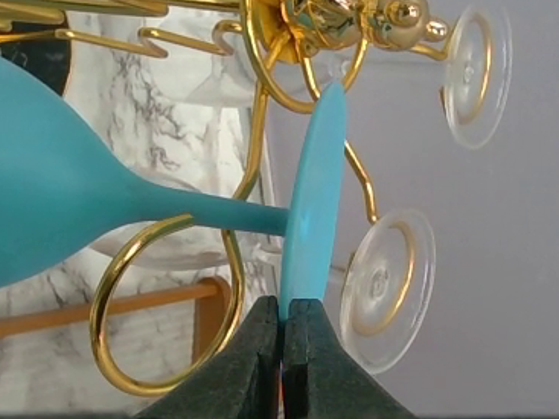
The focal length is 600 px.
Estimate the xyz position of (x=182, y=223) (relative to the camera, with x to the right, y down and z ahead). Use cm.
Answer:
(-2.5, 0.4, 15.7)

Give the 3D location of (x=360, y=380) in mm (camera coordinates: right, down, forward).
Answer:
(12, 26, 90)

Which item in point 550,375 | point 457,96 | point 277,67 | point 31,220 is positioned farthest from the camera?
point 550,375

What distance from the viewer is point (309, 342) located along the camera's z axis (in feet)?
0.35

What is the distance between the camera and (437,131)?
0.50 m

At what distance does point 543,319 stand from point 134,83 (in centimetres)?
39.5

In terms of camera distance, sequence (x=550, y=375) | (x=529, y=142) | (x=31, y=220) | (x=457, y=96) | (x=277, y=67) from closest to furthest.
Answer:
(x=31, y=220) < (x=277, y=67) < (x=457, y=96) < (x=529, y=142) < (x=550, y=375)

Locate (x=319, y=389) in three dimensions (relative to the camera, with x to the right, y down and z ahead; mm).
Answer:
(6, 26, 86)

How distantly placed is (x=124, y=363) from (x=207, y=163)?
0.639ft

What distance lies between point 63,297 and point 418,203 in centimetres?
31.1

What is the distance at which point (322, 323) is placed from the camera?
0.12 m

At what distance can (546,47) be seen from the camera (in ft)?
1.39

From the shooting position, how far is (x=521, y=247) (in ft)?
1.61

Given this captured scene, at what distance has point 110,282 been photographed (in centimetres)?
14.6

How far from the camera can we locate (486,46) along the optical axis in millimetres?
281

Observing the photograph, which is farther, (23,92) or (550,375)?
(550,375)

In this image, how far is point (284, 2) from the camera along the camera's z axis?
0.19m

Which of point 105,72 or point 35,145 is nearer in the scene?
point 35,145

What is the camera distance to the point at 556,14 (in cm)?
41.1

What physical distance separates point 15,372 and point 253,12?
37.2 cm

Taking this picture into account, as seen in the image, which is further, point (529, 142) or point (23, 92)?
point (529, 142)

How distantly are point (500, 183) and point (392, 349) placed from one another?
0.28 meters

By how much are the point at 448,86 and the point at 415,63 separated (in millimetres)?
247
